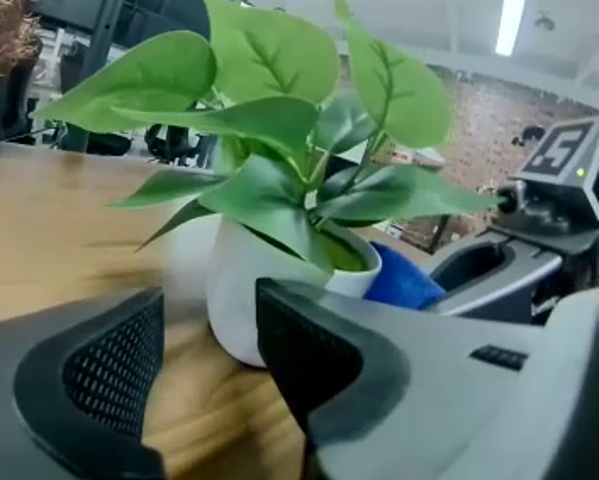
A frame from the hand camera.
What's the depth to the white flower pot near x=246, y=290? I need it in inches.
5.2 inches
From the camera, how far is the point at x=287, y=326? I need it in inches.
4.1 inches
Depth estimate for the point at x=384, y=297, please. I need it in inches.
6.8 inches
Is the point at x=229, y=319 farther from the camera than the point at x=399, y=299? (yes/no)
no
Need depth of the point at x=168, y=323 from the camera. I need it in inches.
6.0 inches
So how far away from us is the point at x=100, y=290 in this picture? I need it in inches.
5.4 inches
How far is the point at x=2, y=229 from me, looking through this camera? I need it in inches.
4.5 inches
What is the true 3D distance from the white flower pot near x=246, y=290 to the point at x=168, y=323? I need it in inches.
2.5 inches
